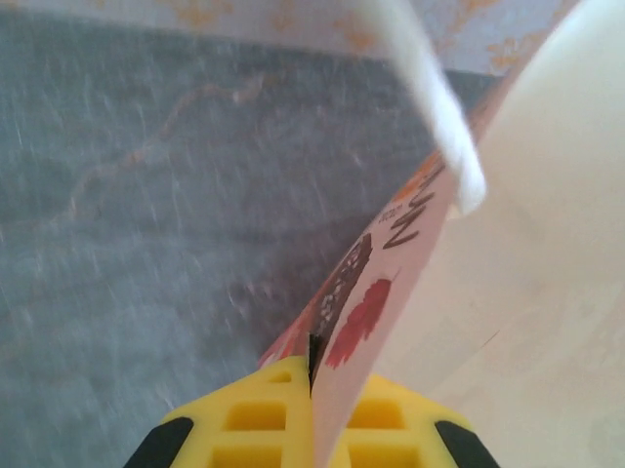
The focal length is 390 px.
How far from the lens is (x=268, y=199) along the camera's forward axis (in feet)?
1.051

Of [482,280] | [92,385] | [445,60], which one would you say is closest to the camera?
[482,280]

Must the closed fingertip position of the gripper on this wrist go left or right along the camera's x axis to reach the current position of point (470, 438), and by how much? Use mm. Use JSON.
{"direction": "right", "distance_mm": 24}

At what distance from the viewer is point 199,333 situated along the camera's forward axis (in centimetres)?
29.4

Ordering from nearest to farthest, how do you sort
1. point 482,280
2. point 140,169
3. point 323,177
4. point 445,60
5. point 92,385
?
point 482,280 → point 92,385 → point 140,169 → point 323,177 → point 445,60

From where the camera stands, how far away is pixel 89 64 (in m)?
0.308

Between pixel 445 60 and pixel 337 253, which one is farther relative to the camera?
pixel 445 60

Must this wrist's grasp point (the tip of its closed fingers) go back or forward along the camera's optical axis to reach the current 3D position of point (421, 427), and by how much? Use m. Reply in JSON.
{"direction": "back", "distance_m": 0.032}

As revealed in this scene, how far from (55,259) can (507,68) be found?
0.435 meters

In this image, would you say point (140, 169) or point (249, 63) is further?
point (249, 63)

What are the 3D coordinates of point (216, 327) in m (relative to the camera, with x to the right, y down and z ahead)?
(-0.071, 0.072, 0.297)

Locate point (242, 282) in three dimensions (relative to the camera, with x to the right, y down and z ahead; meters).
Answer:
(-0.052, 0.038, 0.306)

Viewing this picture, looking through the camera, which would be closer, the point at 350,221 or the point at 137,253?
the point at 137,253

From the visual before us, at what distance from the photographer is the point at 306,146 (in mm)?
334

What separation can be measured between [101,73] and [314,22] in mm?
179

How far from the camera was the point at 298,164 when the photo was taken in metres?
0.330

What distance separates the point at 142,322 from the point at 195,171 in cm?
12.5

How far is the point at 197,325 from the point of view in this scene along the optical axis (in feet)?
0.967

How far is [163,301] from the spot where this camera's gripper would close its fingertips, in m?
0.229

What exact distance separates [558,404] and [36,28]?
0.477m

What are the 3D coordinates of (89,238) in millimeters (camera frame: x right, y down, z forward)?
(-165, 3, 289)

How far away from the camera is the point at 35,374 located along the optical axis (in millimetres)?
269

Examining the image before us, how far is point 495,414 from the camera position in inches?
9.62

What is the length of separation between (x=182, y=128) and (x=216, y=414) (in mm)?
289

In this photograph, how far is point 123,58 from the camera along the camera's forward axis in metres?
0.314

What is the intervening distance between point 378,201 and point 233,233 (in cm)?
12.8

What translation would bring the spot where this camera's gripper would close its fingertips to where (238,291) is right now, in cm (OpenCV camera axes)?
(-5.6, 1.0, 21.1)
